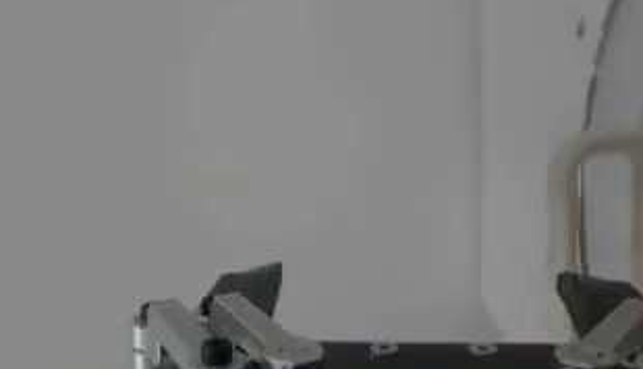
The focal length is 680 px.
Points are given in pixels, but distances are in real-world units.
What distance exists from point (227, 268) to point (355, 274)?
12.8cm

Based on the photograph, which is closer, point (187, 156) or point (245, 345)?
point (245, 345)

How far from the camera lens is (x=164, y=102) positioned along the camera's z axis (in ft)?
2.231

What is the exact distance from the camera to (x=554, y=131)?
17.57 inches

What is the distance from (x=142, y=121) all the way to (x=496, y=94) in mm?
343

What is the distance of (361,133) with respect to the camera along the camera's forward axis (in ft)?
2.230

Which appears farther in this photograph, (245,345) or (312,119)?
(312,119)

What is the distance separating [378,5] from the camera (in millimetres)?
666

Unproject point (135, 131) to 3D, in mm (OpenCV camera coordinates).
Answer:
(-180, -53, 684)

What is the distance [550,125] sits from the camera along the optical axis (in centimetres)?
45.6

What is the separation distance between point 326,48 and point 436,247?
22.8cm

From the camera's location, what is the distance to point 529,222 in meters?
0.510

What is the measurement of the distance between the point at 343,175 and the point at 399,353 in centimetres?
52.0

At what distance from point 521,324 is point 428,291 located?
16.0 cm

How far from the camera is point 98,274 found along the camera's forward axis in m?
0.703

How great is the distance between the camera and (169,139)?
685mm

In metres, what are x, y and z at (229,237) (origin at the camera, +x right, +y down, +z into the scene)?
(-0.090, 0.051, 0.695)

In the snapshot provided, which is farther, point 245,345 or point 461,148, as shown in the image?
point 461,148

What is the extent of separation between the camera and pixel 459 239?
2.259 ft

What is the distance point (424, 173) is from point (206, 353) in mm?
542

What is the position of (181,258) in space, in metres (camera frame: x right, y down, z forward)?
(-0.136, 0.071, 0.699)
